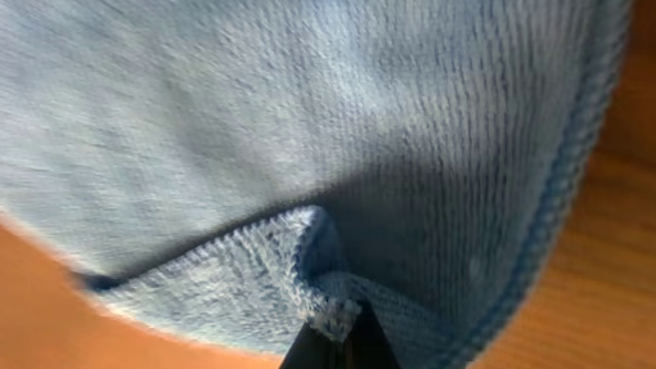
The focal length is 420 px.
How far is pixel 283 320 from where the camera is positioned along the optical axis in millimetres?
138

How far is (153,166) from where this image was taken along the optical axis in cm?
13.4

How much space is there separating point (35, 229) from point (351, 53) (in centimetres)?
14.1

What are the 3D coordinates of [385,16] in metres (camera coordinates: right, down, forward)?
(0.013, -0.039, 0.097)

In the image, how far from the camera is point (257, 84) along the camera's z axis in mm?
114

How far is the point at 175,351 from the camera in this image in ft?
0.552

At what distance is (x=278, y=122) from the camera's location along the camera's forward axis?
4.57 inches

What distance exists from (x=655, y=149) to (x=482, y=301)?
54 mm

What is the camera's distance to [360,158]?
0.369ft

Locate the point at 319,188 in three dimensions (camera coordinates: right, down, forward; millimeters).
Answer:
(-2, 1, 119)

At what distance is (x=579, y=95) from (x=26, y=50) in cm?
16.0

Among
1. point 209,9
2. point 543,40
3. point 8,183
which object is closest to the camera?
point 543,40

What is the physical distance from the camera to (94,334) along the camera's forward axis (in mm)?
184

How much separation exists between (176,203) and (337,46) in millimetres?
74

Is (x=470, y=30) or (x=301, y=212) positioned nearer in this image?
(x=470, y=30)

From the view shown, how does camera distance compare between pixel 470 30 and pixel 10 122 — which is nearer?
pixel 470 30

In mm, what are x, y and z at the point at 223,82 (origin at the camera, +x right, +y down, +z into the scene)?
(-29, -28, 117)

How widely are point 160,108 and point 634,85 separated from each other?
4.77 inches

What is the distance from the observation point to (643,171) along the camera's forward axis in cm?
8.8

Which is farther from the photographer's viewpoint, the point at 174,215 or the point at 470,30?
the point at 174,215

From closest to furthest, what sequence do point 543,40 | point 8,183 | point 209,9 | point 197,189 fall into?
point 543,40
point 209,9
point 197,189
point 8,183

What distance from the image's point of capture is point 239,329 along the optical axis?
14.8 cm
